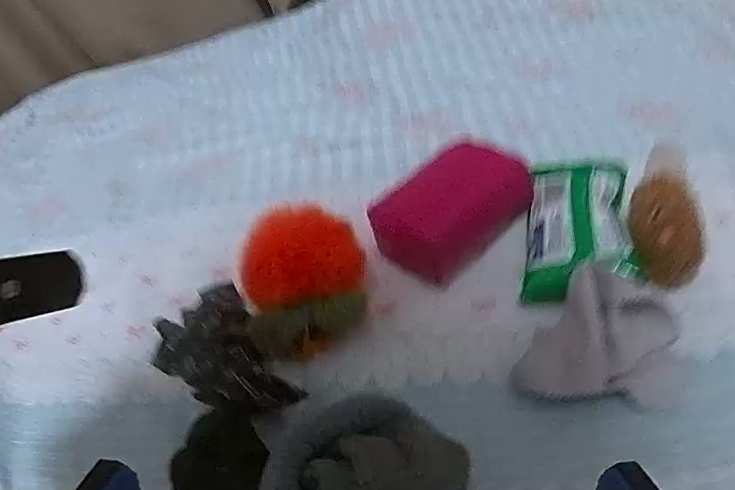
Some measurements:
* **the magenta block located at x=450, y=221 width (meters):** 0.07
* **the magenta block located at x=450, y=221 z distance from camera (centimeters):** 30
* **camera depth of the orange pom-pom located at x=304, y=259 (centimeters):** 28
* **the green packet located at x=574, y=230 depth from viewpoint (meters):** 0.30
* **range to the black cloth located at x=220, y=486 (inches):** 10
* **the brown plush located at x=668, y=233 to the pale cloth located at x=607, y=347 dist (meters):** 0.08
